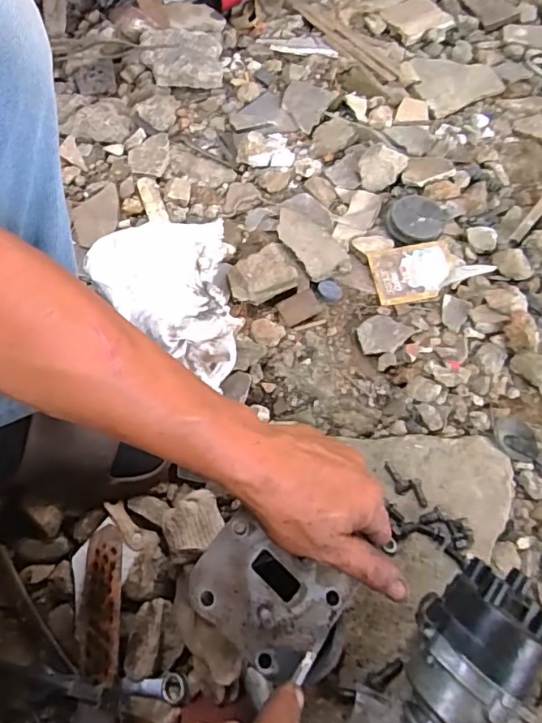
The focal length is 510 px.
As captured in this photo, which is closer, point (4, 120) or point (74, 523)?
point (4, 120)

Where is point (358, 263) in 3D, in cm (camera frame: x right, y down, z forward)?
(10.7, -14.0, 67.2)

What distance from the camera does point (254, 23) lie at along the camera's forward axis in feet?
2.786

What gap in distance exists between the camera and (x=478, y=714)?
1.494ft

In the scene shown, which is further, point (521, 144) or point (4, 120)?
point (521, 144)

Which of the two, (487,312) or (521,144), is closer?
(487,312)

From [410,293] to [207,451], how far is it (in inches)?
16.48

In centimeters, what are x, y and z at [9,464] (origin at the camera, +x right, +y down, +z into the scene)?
(-25.8, 9.2, 49.2)

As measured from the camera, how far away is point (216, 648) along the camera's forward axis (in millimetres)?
472

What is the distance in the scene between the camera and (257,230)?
0.680 m

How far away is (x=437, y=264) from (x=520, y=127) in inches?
12.56

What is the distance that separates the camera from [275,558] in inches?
15.83

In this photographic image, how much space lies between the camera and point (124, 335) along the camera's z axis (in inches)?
11.86

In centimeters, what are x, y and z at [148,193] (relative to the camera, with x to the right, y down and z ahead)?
(-18.1, -25.0, 68.0)

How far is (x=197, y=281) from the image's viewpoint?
1.777 ft

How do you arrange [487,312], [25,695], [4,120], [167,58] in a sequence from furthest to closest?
[167,58] > [487,312] > [25,695] > [4,120]

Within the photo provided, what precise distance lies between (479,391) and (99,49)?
31.86 inches

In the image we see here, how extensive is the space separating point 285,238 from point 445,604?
0.406 metres

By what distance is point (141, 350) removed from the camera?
12.17 inches

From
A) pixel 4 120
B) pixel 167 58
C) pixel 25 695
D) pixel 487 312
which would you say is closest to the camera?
pixel 4 120

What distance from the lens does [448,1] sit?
2.961 feet

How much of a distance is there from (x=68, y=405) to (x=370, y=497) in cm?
20.7

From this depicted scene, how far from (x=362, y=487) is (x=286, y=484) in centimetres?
5.3
